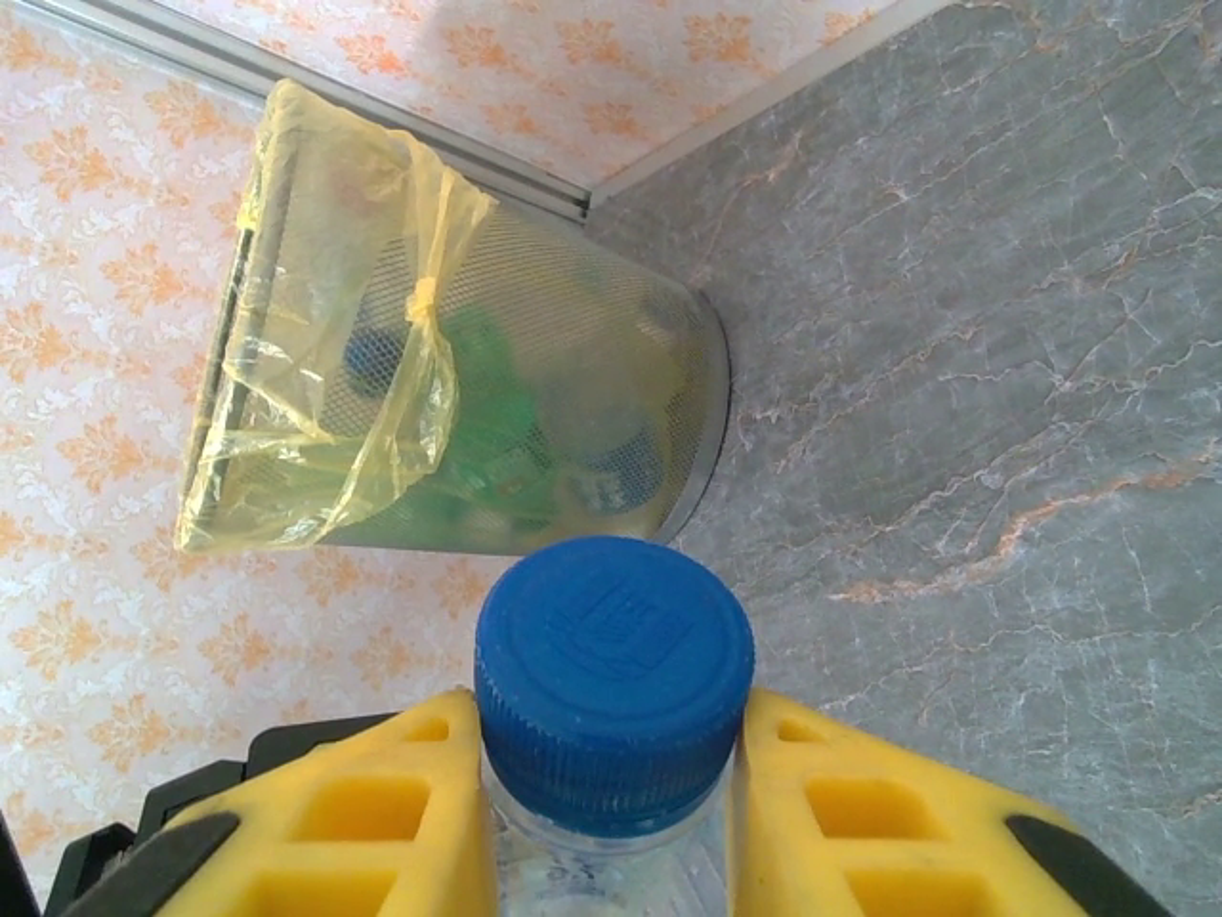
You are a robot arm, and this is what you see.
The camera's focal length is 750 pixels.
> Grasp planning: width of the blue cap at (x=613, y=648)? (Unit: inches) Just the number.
1.2
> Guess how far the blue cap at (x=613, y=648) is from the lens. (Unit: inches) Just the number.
3.2
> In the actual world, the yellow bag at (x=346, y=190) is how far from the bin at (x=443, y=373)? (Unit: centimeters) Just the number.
9.3
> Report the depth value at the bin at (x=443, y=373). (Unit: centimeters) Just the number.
34.3
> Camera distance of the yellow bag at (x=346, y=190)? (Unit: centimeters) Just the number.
33.5
